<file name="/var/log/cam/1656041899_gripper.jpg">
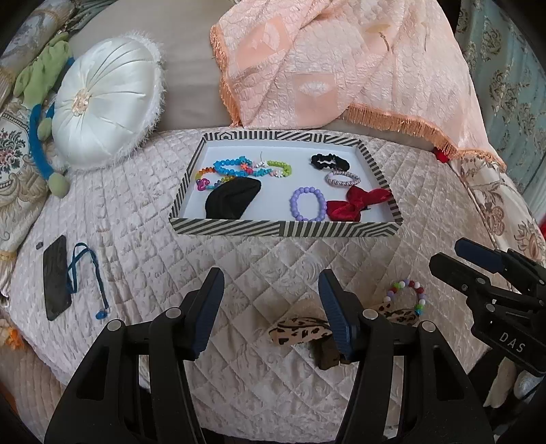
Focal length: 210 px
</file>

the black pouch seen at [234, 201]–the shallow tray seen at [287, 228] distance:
7.9 centimetres
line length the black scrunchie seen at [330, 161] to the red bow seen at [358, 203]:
13.3 centimetres
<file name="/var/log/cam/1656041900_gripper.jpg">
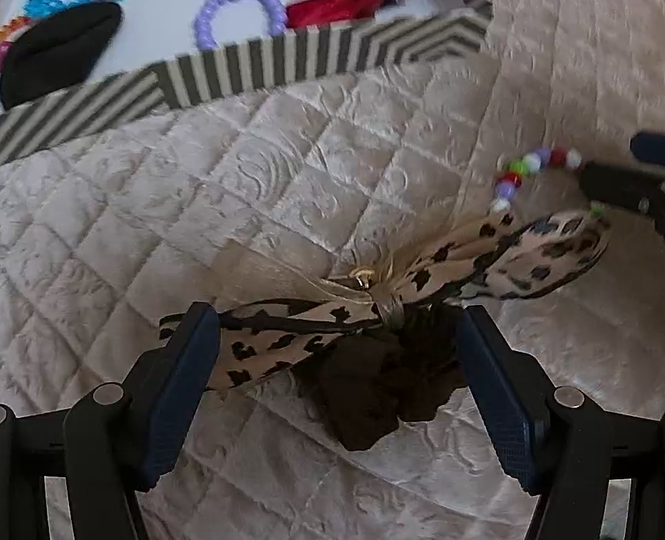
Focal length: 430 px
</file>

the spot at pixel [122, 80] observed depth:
16.1 centimetres
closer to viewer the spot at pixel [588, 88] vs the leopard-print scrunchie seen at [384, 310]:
the leopard-print scrunchie seen at [384, 310]
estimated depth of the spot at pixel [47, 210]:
17.3 centimetres
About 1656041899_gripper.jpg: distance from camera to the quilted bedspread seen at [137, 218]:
30.1 centimetres
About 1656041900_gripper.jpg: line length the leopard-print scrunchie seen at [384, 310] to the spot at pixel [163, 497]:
11.0 centimetres
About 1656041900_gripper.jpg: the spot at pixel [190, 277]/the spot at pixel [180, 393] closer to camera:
the spot at pixel [180, 393]
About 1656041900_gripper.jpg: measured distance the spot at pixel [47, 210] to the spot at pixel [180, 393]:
14.7 centimetres
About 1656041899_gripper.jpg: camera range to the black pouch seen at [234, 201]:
27.9 centimetres
